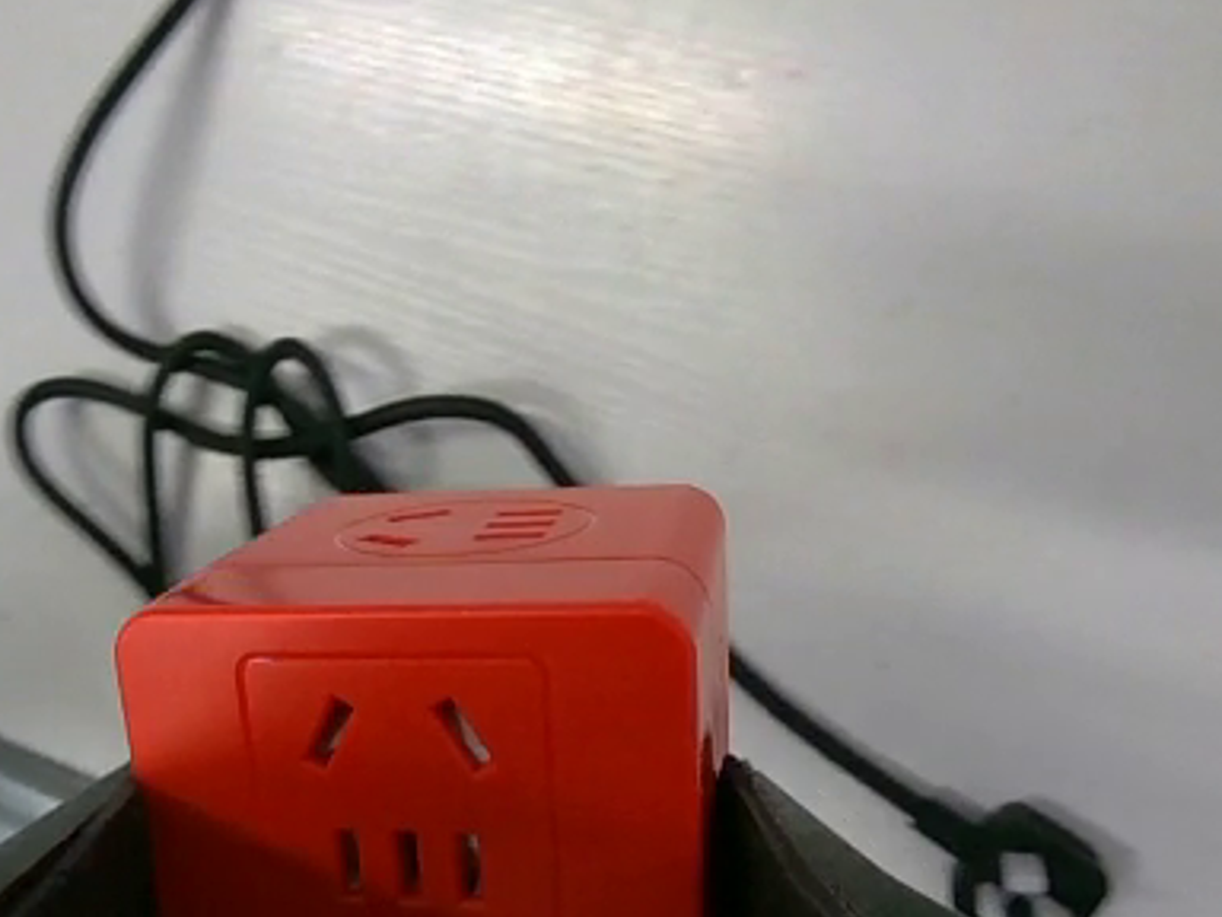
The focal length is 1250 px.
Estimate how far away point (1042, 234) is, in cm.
32.4
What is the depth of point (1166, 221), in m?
0.314
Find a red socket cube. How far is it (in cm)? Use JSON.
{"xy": [431, 803], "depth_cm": 12.2}
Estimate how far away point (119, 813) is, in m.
0.126
